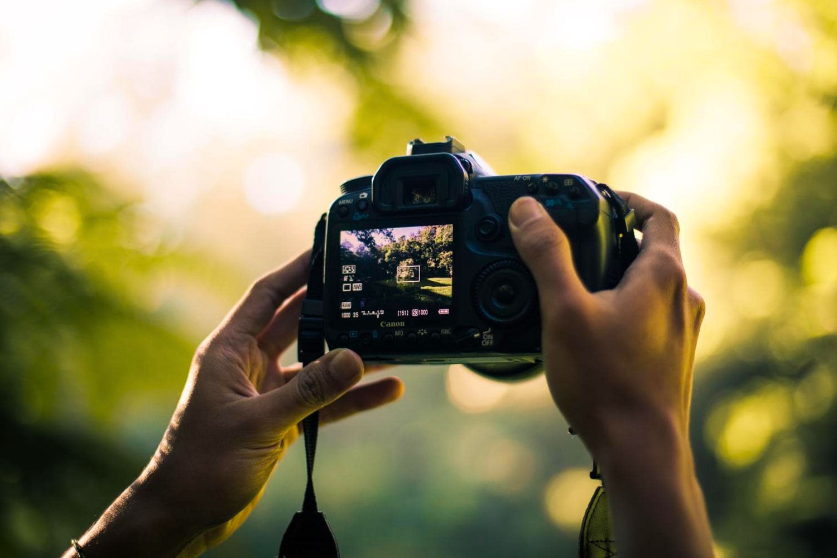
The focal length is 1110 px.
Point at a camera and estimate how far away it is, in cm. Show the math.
Position in the image: (453, 259)
Endpoints: (313, 282), (632, 227)
Apparent size = √((632 - 313)² + (282 - 227)²) = 324 px
Real size ≈ 14.8 cm
Distance from the camera = focal length · real size / apparent size = 1110 · 14.8 / 324 = 50.7 cm
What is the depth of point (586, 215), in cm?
48.5
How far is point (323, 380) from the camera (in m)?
0.502
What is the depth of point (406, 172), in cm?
52.5
